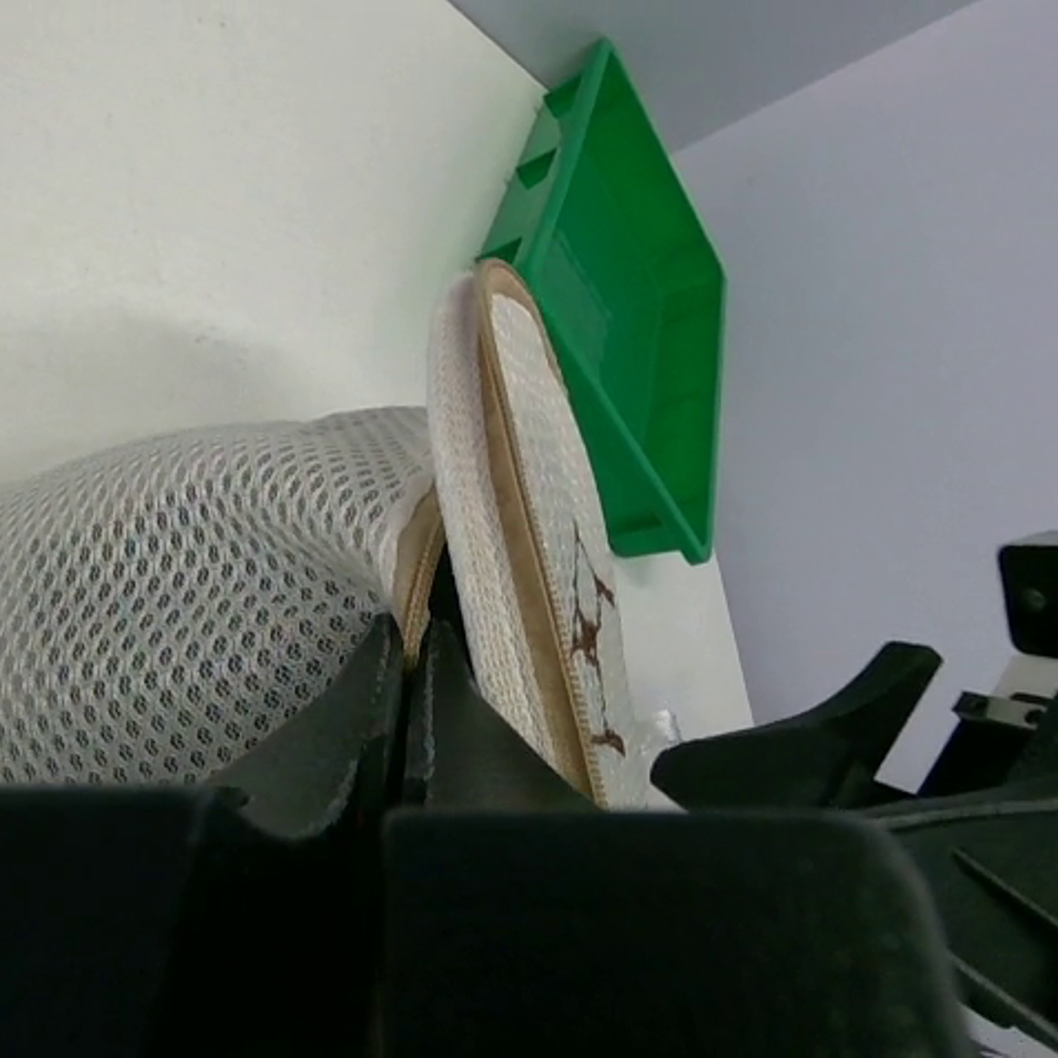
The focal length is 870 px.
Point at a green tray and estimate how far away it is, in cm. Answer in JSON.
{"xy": [599, 231], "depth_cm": 73.9}
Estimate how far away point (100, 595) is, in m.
0.174
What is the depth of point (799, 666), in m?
0.793
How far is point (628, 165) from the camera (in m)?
0.752
